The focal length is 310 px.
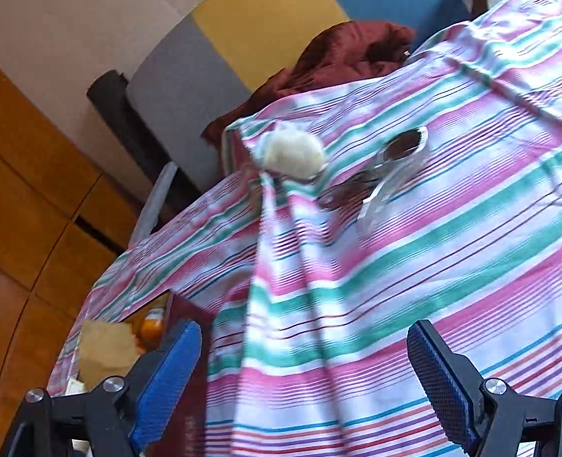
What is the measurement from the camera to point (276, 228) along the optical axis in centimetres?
30.3

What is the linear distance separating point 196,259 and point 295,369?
226mm

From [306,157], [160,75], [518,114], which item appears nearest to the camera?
[518,114]

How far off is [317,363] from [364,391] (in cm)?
4.2

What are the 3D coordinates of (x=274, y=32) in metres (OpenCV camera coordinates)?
(-0.027, -0.571, 0.762)

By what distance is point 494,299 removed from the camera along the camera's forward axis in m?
0.132

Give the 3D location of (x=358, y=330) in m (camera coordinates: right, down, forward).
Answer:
(0.048, 0.064, 0.181)

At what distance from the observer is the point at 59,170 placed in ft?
3.570

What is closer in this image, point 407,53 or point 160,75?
point 407,53

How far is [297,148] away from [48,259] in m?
1.075

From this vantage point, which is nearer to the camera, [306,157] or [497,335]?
[497,335]

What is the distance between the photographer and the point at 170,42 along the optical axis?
0.825 metres

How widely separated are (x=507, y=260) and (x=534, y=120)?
141mm

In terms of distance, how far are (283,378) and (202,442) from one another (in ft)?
0.310

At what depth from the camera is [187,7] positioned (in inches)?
35.71

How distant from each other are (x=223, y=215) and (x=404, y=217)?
0.257 metres

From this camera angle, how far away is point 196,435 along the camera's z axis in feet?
0.636

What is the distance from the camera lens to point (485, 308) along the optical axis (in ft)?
0.437

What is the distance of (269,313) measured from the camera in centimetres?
22.3

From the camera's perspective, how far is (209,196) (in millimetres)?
485

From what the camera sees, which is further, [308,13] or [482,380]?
[308,13]

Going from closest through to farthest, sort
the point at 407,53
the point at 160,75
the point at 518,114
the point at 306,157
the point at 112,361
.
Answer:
the point at 518,114 < the point at 112,361 < the point at 306,157 < the point at 407,53 < the point at 160,75

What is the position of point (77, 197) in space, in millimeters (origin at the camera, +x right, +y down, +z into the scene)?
(-907, -141, 1130)
